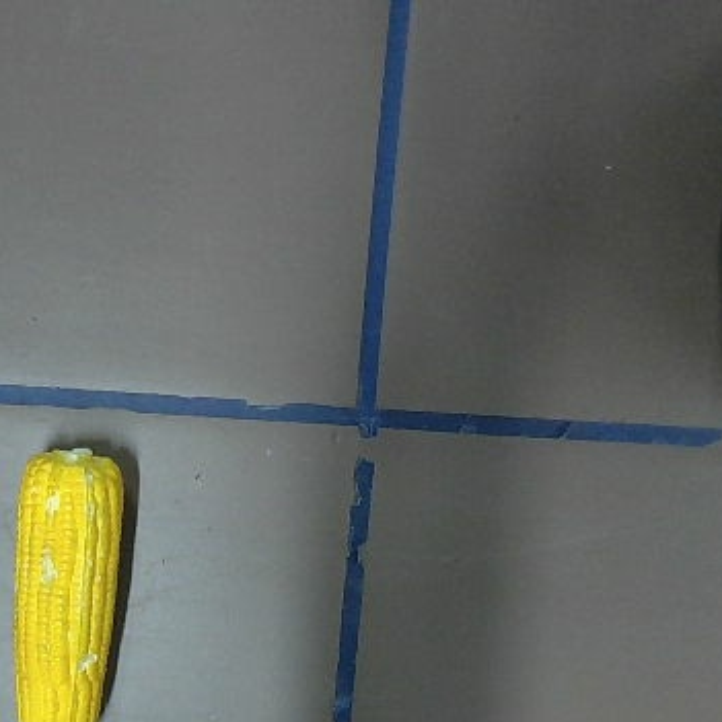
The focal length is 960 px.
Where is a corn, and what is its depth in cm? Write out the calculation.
Pixel: (70, 498)
Edge pixels: (14, 620), (112, 627)
Apparent span = √((112 - 14)² + (627 - 620)²) = 98 px
True span ≈ 4.7 cm
Depth = focal length × true span / apparent span = 960 × 4.7 / 98 = 46.0 cm
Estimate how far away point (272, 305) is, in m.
0.475
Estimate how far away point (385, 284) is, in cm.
47.2
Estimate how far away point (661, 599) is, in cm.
49.6
